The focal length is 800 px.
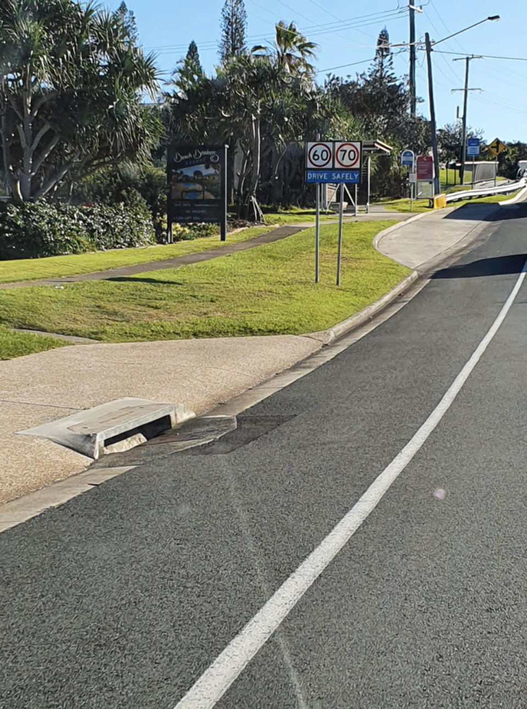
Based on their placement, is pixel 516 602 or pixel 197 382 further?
pixel 197 382

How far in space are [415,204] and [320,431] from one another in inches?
1483

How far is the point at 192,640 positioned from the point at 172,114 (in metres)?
32.2

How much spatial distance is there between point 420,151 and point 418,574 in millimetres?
67352

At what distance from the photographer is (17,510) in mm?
5555

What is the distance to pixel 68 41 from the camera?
23156 millimetres

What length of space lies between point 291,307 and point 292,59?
68.2 feet

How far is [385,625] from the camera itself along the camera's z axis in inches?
148

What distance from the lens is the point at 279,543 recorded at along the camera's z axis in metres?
4.81

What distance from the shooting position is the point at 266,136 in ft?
124

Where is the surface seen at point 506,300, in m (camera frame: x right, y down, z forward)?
(4.86, -1.09, 15.96)

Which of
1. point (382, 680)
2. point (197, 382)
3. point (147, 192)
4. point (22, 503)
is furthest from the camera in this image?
point (147, 192)

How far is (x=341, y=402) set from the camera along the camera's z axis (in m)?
8.54

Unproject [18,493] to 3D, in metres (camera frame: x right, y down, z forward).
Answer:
(-1.80, 1.02, 5.88)

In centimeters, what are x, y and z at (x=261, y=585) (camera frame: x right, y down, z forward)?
(-1, 123, 424)

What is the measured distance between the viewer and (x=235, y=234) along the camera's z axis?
94.5 feet

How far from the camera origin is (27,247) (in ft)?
70.0

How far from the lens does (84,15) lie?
76.0 feet

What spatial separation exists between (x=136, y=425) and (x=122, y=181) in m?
23.1

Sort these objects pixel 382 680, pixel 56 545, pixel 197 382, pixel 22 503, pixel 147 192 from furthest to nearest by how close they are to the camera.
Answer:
1. pixel 147 192
2. pixel 197 382
3. pixel 22 503
4. pixel 56 545
5. pixel 382 680

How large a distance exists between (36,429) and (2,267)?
12.0m

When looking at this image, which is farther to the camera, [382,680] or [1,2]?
[1,2]

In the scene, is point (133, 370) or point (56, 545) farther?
point (133, 370)
